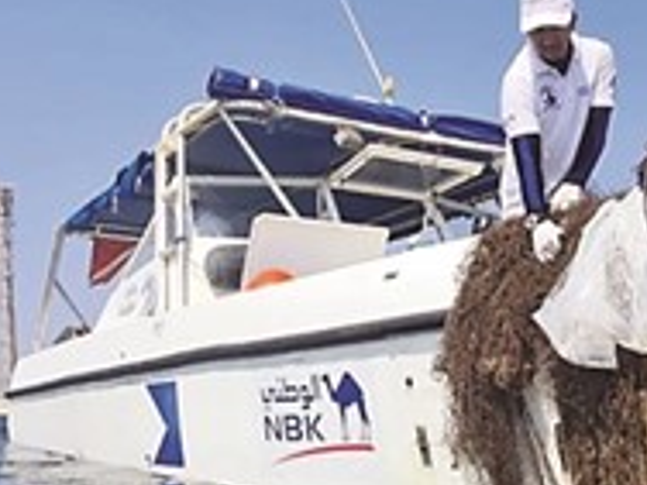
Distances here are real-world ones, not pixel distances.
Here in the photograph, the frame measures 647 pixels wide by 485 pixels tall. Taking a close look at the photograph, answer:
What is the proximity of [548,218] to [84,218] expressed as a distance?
282 inches

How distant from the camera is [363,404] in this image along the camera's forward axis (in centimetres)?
525

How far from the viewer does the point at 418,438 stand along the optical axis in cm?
494

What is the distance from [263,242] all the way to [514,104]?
248cm

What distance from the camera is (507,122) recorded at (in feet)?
15.9

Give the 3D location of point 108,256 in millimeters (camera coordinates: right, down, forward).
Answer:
(-2072, 142, 11369)

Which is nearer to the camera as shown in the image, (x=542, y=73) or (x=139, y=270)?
(x=542, y=73)

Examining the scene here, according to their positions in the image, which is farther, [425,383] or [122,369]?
[122,369]

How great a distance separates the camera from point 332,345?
17.6 feet

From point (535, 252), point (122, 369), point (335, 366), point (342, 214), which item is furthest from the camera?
point (342, 214)

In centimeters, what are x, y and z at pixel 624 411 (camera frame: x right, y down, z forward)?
(99, 56, 386)

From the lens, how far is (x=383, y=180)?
9.31 meters

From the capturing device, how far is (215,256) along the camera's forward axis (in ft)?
24.1

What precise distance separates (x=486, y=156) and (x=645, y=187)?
484cm

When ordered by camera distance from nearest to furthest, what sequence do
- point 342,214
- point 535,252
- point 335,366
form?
point 535,252, point 335,366, point 342,214

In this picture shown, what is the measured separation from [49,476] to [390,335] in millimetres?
3558

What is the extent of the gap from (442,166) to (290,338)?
132 inches

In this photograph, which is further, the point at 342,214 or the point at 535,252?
the point at 342,214

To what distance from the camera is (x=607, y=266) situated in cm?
377

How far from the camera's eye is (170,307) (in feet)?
24.5

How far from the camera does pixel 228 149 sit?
8485mm

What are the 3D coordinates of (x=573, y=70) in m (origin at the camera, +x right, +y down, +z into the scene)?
(1.06, -0.72, 5.10)

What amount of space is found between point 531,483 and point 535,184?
1157 millimetres
